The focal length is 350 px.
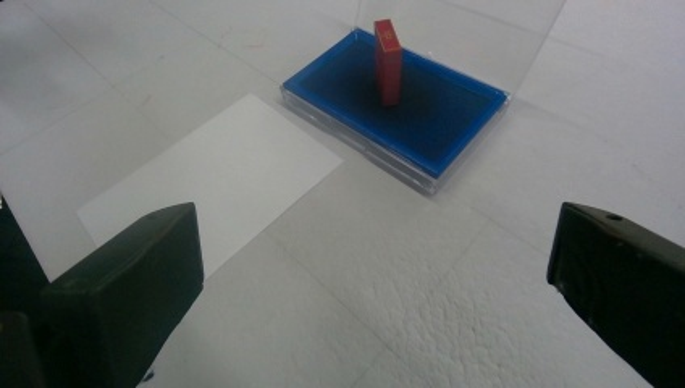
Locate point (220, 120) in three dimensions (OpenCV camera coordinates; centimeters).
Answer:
(-9.2, -5.5, 26.5)

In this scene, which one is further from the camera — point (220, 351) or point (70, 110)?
point (70, 110)

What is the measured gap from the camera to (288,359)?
0.561 ft

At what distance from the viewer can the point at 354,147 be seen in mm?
237

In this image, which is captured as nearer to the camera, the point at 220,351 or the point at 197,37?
the point at 220,351

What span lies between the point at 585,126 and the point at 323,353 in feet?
0.712

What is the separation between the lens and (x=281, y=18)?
1.085ft

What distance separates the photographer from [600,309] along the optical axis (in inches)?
3.00

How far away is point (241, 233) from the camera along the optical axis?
0.212 metres

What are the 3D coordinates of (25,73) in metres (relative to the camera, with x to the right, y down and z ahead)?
(-0.292, -0.111, 0.322)

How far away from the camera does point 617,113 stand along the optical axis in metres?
0.234

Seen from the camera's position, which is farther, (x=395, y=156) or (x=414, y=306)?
(x=395, y=156)

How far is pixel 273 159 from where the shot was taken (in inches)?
9.42

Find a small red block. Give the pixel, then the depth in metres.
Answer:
(386, 62), 0.203 metres

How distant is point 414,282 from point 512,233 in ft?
0.206

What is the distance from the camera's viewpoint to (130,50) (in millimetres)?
326

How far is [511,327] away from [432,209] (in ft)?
0.240

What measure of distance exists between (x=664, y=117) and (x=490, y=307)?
182mm
